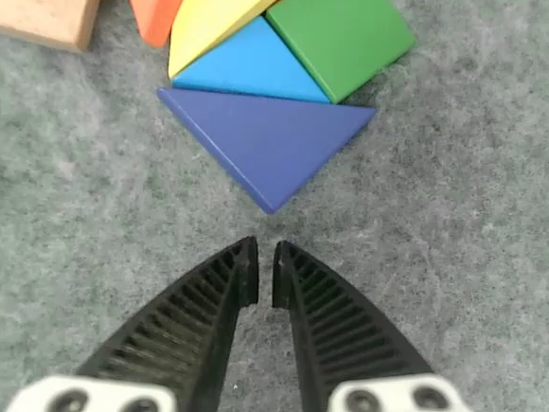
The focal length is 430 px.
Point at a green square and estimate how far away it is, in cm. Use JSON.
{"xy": [338, 23], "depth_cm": 13.4}
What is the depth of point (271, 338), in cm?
13.3
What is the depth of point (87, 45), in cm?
12.5
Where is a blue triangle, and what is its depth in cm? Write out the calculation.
Position in the image: (271, 142)
Edge pixels: (256, 202), (266, 98)
Apparent size = sqrt((266 - 256)**2 + (202 - 98)**2) = 104 px
Actual size ~ 3.0 cm
Depth = focal length * actual size / apparent size = 430 * 3.0 / 104 = 12.4 cm
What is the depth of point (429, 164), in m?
0.147
